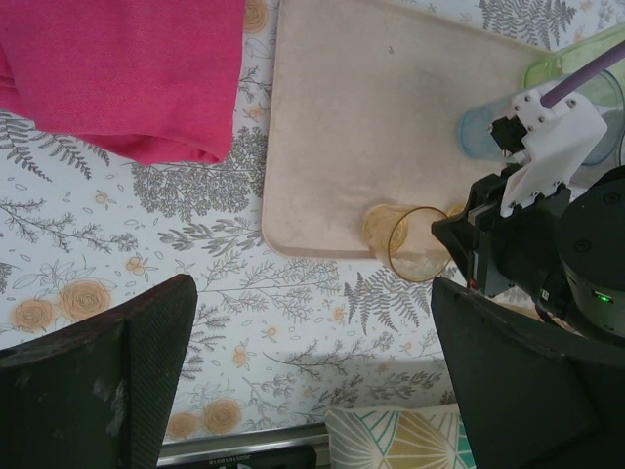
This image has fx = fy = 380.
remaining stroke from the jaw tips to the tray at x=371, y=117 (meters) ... 0.279
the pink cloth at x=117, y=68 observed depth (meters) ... 0.280
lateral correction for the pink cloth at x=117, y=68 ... left
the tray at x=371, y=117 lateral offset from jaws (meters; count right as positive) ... 0.063
